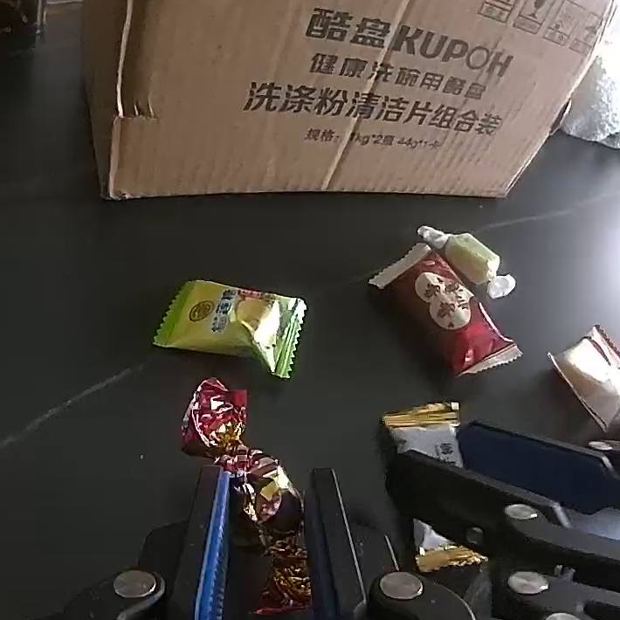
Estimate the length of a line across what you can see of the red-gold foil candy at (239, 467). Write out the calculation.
True size ≈ 6.2 cm
Endpoints: (201, 382), (302, 607)
Size in the image = sqrt((302 - 201)^2 + (607 - 382)^2) = 247 px
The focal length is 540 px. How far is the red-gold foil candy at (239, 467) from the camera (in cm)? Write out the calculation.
Depth = focal length * true size / size in the image = 540 * 6.2 / 247 = 13.6 cm
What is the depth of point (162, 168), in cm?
20.5
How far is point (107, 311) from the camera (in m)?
0.18
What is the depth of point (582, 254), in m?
0.29
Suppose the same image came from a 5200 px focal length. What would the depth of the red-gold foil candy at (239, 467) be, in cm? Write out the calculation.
Depth = focal length * true size / size in the image = 5200 * 6.2 / 247 = 130.5 cm
